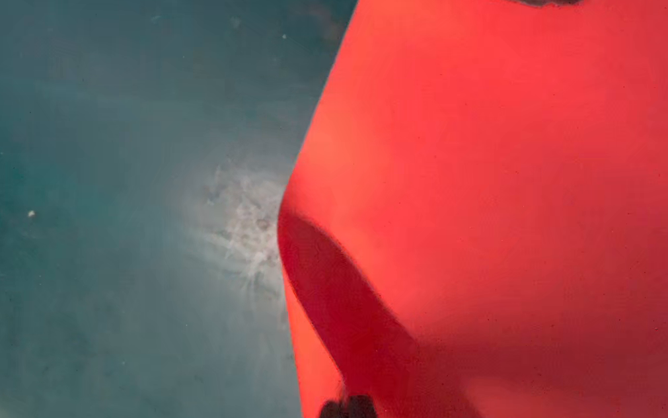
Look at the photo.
Input: The surface at x=289, y=103 or the surface at x=178, y=409: which one is farther away from the camera?
Output: It would be the surface at x=178, y=409.
Input: The surface at x=553, y=239 or the surface at x=26, y=107: which one is farther away from the camera?
Output: It would be the surface at x=26, y=107.
Input: The surface at x=465, y=309 closer than 20 centimeters to the lens? Return a boolean.
Output: true
Input: I'd like the distance from the camera to the surface at x=424, y=162. Answer in cm.
Output: The camera is 10.4 centimeters from the surface at x=424, y=162.
Input: What's the 3D distance the surface at x=289, y=103 to the surface at x=178, y=409 in cm?
Output: Roughly 9.9 centimeters in a straight line.
Input: distance from camera to the surface at x=287, y=46 in cm?
Output: I'd say 11.5 centimeters.
